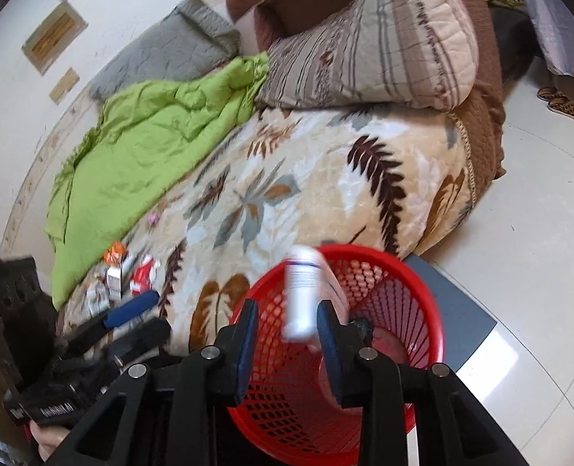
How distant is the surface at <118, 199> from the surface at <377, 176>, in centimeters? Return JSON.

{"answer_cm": 81.7}

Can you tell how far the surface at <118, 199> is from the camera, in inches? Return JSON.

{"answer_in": 27.8}

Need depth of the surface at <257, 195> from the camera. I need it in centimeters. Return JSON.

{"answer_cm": 38.0}

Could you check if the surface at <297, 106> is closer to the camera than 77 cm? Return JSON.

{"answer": true}

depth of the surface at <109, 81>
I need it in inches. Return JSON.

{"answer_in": 25.5}

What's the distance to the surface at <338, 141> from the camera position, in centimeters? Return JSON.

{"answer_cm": 35.2}

